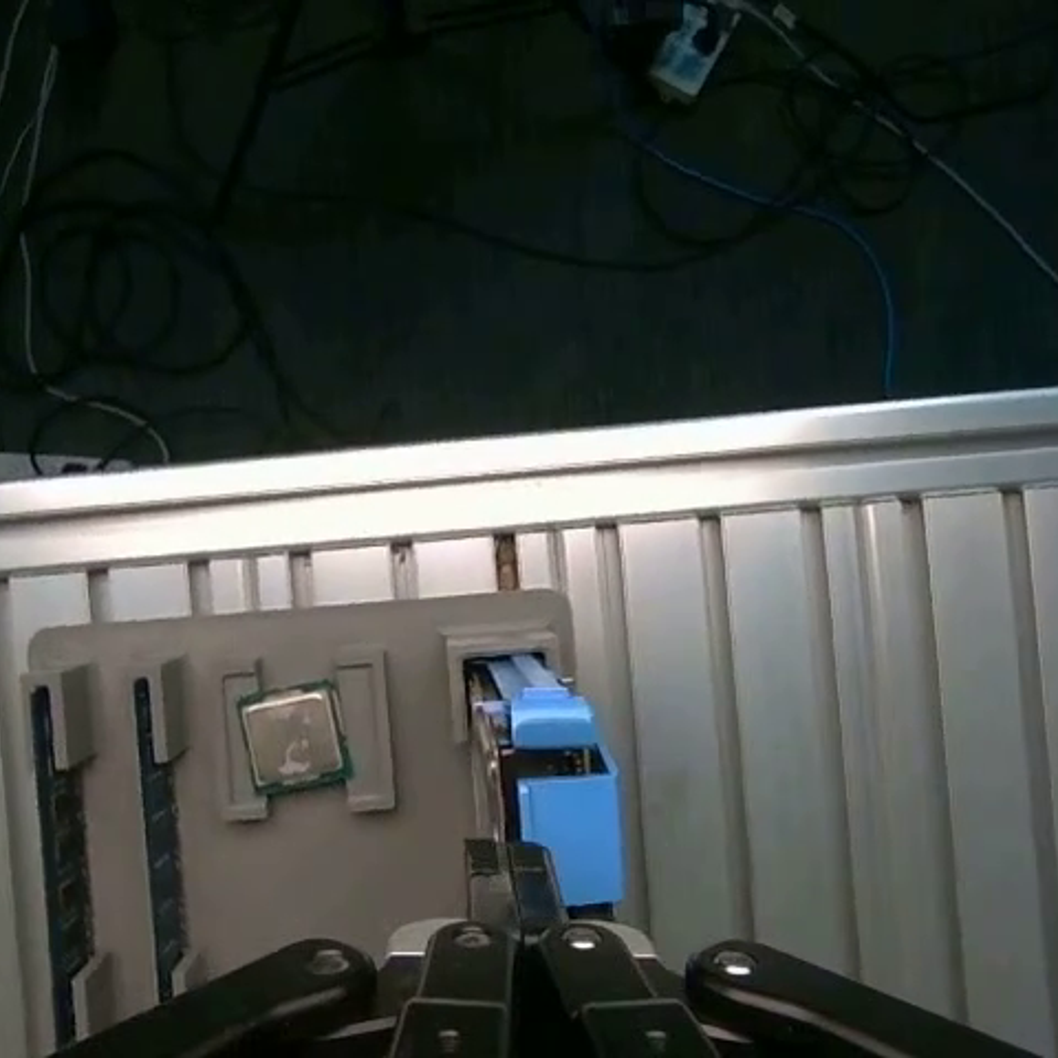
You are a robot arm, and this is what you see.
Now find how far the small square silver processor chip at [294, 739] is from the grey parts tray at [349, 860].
53 millimetres.
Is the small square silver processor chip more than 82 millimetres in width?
Nope.
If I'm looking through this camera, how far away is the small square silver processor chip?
318 millimetres.
